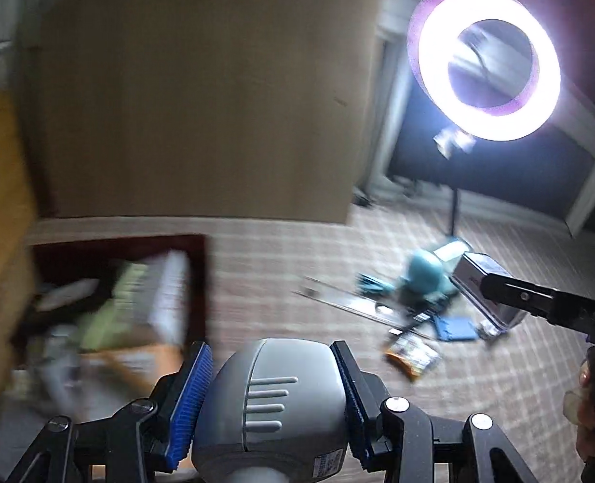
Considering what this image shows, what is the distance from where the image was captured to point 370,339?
34.7 cm

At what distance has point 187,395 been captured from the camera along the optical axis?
3.19 inches

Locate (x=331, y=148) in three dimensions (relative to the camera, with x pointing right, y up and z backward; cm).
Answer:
(5.3, 14.5, -44.4)

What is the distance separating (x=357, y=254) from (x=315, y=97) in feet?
0.813

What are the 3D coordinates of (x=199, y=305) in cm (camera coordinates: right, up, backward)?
(-10.0, -6.5, -28.7)

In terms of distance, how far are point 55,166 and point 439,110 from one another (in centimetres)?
71.3

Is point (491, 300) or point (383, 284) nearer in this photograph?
point (491, 300)

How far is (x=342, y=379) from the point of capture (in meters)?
0.093

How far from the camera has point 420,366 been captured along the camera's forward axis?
322 mm

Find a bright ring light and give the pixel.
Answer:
(486,60)

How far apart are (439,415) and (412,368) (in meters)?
0.071

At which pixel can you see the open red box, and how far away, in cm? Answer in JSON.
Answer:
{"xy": [200, 281], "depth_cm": 30.4}

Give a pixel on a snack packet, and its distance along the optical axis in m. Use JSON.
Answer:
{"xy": [412, 356], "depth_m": 0.334}

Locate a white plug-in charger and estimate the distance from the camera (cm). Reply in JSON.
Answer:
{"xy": [275, 421], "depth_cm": 7.6}

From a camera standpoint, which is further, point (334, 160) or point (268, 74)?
point (334, 160)

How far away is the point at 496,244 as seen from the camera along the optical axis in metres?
0.568

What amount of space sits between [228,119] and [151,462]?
42.6cm

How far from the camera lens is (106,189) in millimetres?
423

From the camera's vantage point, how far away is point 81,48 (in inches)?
11.61

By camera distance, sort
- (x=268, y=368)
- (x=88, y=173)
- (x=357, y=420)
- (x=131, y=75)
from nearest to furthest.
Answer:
(x=357, y=420) < (x=268, y=368) < (x=131, y=75) < (x=88, y=173)

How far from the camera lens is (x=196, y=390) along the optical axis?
9.0cm

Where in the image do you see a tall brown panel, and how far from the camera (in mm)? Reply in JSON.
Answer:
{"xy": [198, 128], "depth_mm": 403}
